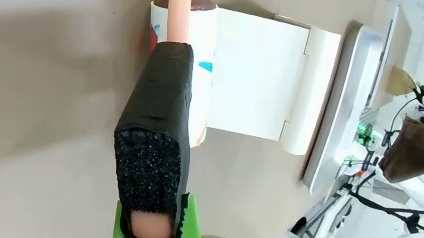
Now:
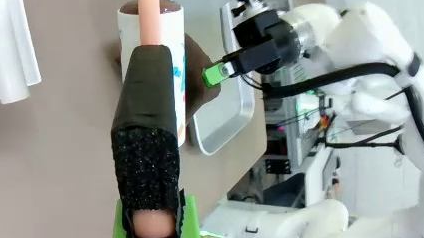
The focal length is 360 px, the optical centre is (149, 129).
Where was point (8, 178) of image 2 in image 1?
[205, 189]
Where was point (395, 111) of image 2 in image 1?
out of view
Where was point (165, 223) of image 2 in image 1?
moved
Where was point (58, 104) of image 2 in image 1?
hidden
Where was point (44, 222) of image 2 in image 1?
[204, 230]
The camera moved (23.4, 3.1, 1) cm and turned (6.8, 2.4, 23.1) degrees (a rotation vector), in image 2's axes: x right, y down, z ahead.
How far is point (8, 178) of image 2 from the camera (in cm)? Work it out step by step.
Match in image 1: (205, 189)
Lens distortion: too large to triangulate
Depth by eye ≈ 38.0 cm
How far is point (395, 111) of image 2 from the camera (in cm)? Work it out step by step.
Match in image 1: out of view, so can't triangulate
Depth by eye ≈ 163.8 cm
